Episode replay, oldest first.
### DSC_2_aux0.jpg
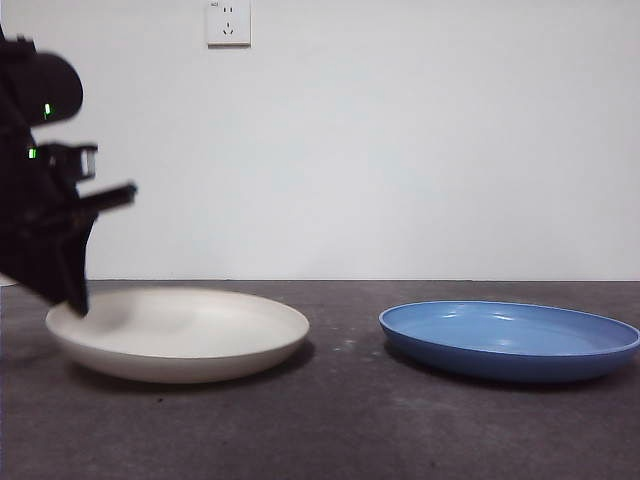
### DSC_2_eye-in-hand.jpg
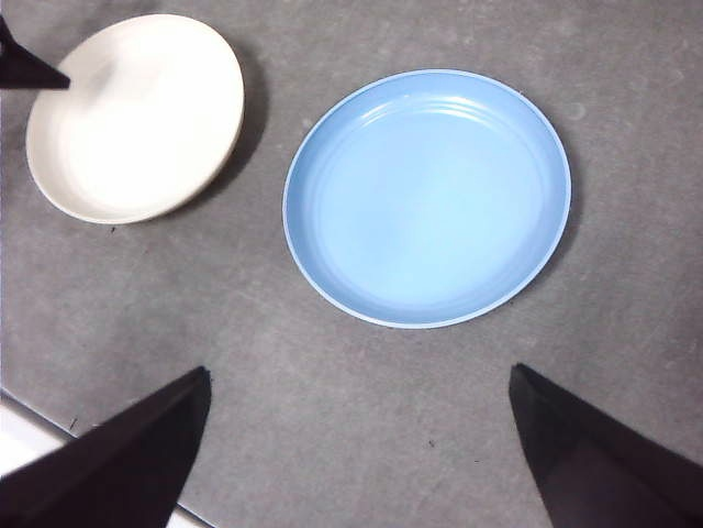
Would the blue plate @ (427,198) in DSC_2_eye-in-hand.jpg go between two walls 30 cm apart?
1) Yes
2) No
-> 1
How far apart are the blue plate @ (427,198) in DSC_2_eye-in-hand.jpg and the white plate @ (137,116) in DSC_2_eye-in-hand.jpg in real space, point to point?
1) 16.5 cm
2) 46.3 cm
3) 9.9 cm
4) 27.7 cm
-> 4
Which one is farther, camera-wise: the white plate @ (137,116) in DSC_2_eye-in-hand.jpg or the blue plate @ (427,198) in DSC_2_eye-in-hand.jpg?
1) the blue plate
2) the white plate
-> 2
